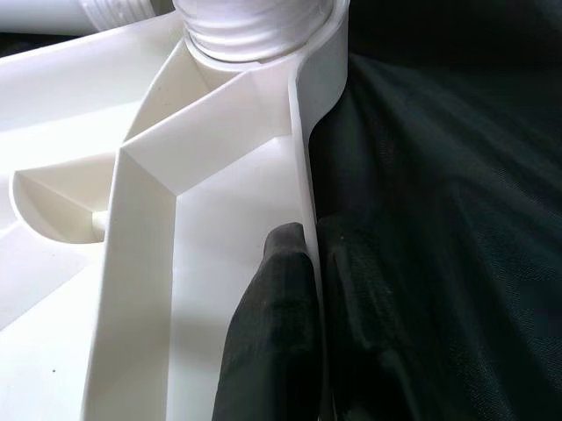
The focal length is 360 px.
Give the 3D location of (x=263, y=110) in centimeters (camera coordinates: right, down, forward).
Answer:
(-0.7, -3.2, 11.6)

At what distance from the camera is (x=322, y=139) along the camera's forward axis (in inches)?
5.03

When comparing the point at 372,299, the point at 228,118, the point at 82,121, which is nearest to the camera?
the point at 372,299

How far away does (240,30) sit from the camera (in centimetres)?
9.8

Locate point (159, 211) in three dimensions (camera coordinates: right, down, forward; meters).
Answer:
(-0.043, 0.001, 0.122)

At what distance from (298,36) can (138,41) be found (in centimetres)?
7.0

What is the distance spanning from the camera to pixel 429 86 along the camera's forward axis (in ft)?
0.42

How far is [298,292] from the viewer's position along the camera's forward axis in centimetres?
6.0

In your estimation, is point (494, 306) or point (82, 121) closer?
point (494, 306)

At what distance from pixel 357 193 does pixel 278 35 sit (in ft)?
0.18

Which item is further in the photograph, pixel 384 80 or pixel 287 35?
pixel 384 80

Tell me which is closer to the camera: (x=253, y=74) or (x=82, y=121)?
(x=253, y=74)

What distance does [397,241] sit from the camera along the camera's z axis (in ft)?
0.33

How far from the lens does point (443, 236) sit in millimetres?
92

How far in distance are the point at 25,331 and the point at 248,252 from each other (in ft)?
0.27

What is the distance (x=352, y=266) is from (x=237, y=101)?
6.8cm

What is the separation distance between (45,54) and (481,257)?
16.8 centimetres

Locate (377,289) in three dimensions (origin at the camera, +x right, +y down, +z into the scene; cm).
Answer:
(1.6, 1.4, 6.2)

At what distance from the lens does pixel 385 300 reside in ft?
0.20

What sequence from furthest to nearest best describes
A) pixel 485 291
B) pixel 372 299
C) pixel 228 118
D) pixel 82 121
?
pixel 82 121
pixel 228 118
pixel 485 291
pixel 372 299

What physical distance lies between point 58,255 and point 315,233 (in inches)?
3.92

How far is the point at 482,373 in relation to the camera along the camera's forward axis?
89mm

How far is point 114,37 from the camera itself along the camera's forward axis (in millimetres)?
134
